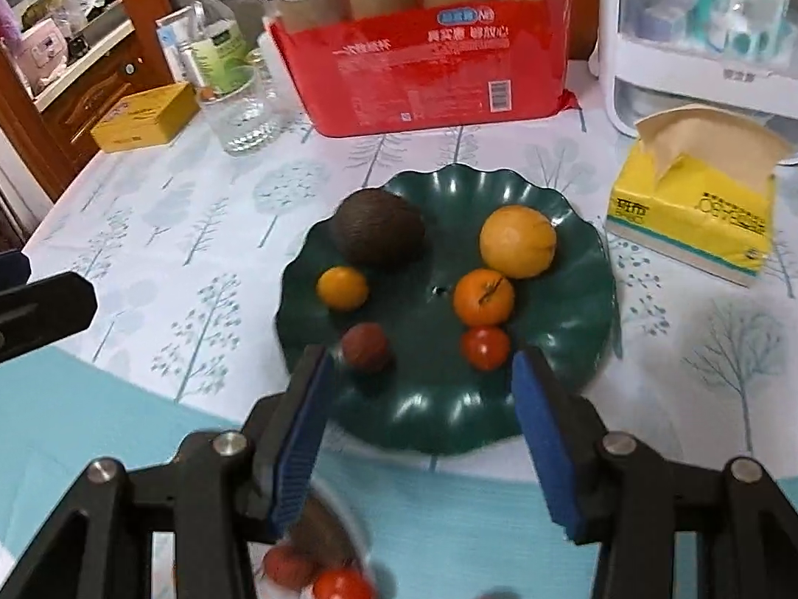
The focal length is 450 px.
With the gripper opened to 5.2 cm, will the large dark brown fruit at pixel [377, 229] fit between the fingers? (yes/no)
no
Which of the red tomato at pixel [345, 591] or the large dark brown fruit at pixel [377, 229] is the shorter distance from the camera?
the red tomato
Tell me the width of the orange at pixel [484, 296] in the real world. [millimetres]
40 mm
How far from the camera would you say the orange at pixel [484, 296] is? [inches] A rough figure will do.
11 in
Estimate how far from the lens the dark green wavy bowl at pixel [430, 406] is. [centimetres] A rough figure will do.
27 cm
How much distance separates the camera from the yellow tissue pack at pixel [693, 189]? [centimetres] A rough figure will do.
29 cm
